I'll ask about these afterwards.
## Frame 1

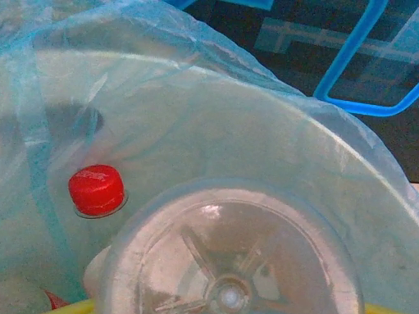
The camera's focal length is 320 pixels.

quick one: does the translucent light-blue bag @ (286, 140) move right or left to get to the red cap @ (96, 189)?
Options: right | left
left
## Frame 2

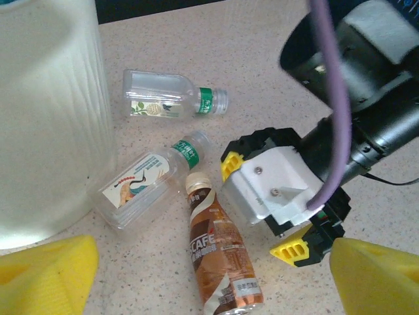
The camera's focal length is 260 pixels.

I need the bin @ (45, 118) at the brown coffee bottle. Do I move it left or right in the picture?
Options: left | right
right
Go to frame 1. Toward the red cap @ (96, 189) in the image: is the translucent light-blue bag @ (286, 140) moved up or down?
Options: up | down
down
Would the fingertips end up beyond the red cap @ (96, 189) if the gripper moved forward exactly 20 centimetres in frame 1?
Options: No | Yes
Yes
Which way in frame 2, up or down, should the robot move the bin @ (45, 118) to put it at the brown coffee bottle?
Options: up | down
down
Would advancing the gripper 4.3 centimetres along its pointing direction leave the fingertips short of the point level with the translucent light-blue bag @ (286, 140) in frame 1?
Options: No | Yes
Yes
